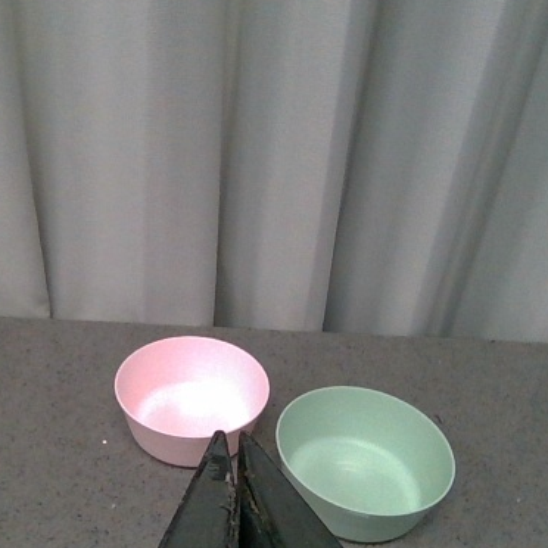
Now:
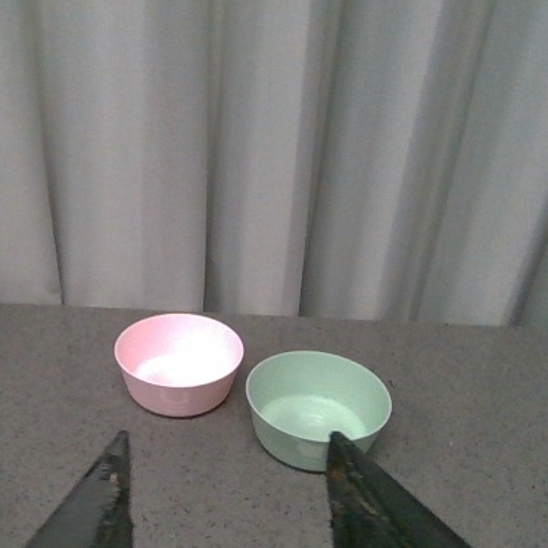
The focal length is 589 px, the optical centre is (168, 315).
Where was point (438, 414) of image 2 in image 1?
[498, 460]
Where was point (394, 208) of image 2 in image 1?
[439, 209]
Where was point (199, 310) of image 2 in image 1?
[209, 324]
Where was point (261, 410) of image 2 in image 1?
[291, 459]
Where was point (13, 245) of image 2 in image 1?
out of view
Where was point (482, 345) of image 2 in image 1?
[536, 367]
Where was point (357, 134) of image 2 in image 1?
[399, 122]
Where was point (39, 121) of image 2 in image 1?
[20, 105]
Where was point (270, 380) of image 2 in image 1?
[303, 422]
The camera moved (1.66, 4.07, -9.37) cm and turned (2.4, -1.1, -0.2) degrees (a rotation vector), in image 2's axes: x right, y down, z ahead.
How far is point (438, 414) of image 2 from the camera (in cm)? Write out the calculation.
Same point in image 1: (498, 460)
Lens distortion: small
Corrected for the turn = (498, 460) rotated by (-2.4, 1.1, 0.2) degrees = (516, 489)
Shift in x = 516 - 438 = 78 px
Pixels from centre = 516 - 168 = 348 px
Depth = (focal length * move right - pixels from centre * move ahead) / shift = (589 * 1.66 - 348 * (-9.37)) / 78 = (977.74 - (-3260.76)) / 78 = 4238.5 / 78 = 54.3 cm
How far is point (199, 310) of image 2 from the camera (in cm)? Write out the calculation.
Same point in image 1: (209, 324)
Lens distortion: small
Corrected for the turn = (209, 324) rotated by (-2.4, 1.1, 0.2) degrees = (220, 349)
Shift in y = 349 - 310 = 39 px
Pixels from centre = 349 - 315 = 34 px
Depth = (focal length * move down - pixels from centre * move ahead) / shift = (589 * 4.07 - 34 * (-9.37)) / 39 = (2397.23 - (-318.58)) / 39 = 2715.81 / 39 = 69.6 cm
